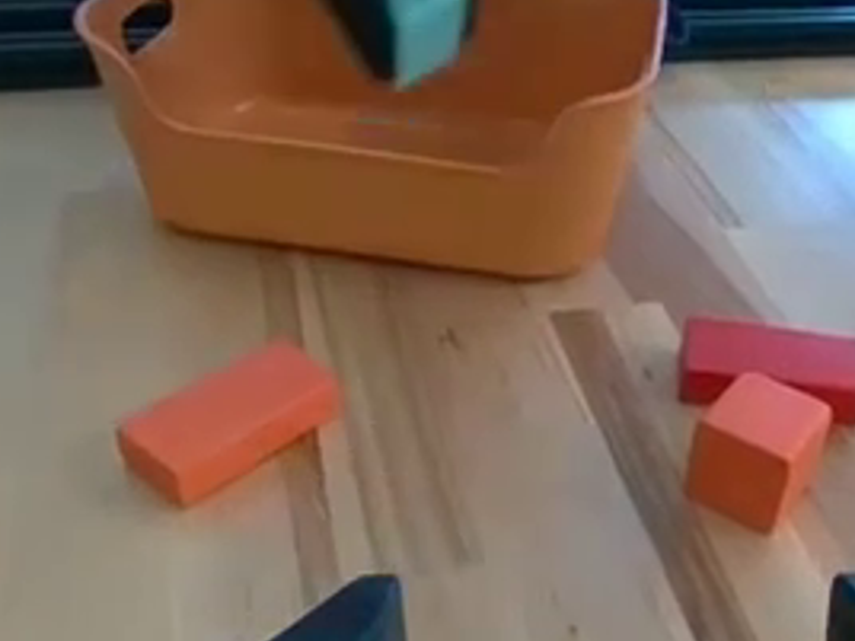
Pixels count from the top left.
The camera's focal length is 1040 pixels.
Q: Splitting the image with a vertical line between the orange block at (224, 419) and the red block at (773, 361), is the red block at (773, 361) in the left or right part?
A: right
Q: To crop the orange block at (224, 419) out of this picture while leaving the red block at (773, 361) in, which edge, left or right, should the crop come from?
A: left
